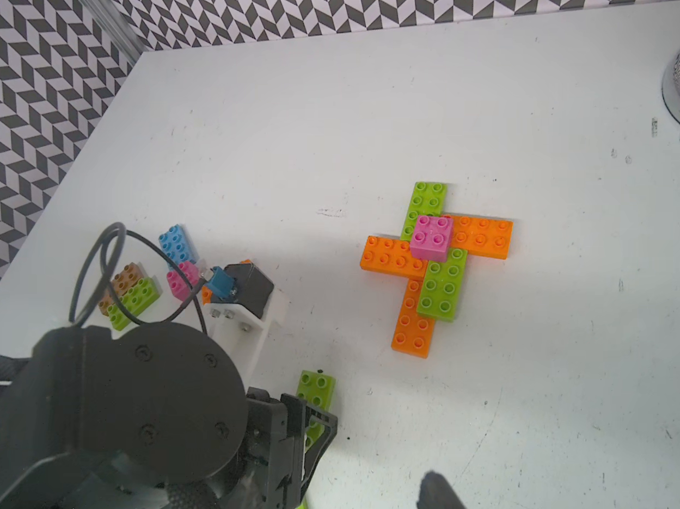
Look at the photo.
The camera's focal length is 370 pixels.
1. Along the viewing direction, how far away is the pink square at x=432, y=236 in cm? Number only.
31.9
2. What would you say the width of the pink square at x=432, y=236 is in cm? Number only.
3.2
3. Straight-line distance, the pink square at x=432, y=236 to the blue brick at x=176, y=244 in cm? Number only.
28.9
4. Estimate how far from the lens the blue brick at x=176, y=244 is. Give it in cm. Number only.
43.8
